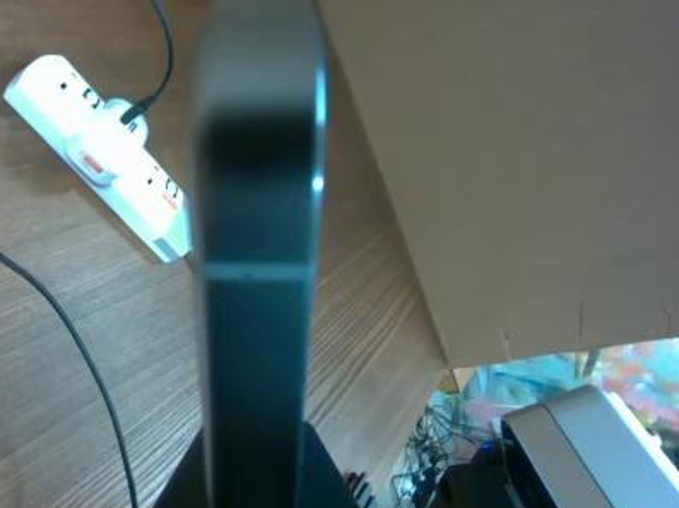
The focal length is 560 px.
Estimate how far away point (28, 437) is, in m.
0.392
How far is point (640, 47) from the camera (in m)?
0.691
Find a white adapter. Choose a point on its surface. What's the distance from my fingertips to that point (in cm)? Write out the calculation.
Where the fingertips would meet: at (256, 450), depth ~ 9.5 cm
White adapter: at (52, 98), depth ~ 44.1 cm
Forward = object depth - fingertip depth = 44.1 - 9.5 = 34.6 cm
Right of the fingertips ~ -16.6 cm
Down from the fingertips ~ -15.8 cm
Distance = sqrt(forward**2 + right**2 + down**2) = sqrt(34.6**2 + (-16.6)**2 + (-15.8)**2) = 41.5 cm
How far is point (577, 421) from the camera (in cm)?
12.3
